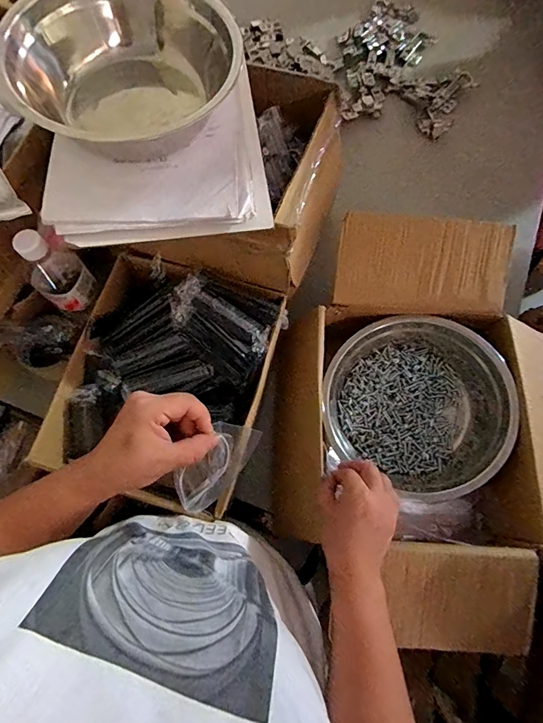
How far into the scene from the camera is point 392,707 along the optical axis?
1.192 ft

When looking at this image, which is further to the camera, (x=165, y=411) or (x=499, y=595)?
(x=499, y=595)

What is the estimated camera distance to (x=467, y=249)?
541 mm

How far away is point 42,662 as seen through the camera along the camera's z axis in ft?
0.73

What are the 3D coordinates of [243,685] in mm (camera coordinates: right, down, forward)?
(-18, 203, 249)

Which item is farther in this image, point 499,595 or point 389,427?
point 389,427

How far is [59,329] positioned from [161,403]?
14.19 inches

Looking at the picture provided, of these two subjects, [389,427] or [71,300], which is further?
[389,427]

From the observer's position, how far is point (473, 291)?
548 millimetres

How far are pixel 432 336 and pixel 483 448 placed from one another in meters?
0.18

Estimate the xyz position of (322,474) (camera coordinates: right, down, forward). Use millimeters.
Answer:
(61, 136, 477)

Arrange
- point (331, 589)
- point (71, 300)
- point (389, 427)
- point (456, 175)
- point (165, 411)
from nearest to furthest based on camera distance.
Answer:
1. point (165, 411)
2. point (331, 589)
3. point (71, 300)
4. point (389, 427)
5. point (456, 175)

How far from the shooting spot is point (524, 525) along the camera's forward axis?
0.48 metres

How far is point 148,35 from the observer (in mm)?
463

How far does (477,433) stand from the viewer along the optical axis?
0.56 meters

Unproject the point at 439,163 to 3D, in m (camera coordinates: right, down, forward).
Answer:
(0.330, -0.390, 0.781)

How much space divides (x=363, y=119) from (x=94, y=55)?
0.54 m

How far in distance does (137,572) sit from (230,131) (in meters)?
0.47

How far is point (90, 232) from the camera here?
0.42 metres

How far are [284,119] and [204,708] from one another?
2.074 ft

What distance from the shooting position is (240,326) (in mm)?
533

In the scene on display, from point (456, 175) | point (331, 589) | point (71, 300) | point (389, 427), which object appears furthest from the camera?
point (456, 175)

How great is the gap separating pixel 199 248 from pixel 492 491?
0.51 metres
